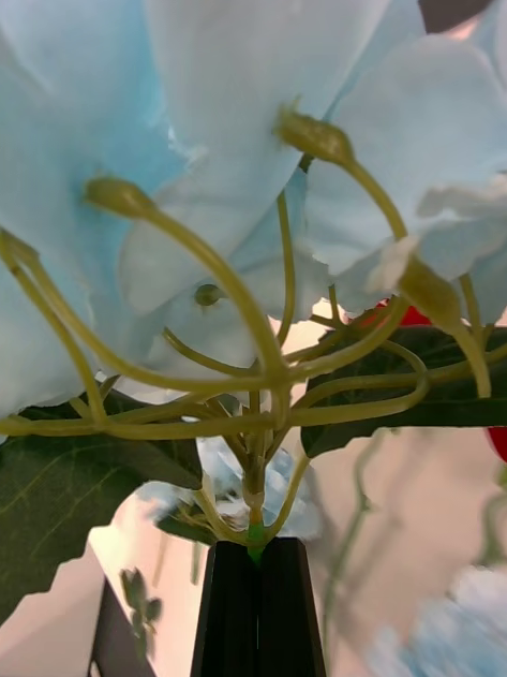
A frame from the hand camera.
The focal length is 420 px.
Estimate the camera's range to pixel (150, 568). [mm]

607 mm

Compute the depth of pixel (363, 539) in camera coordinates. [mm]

318 mm

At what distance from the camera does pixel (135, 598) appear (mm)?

623 mm

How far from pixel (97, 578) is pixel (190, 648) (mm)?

2697 mm

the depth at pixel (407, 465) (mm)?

298 mm

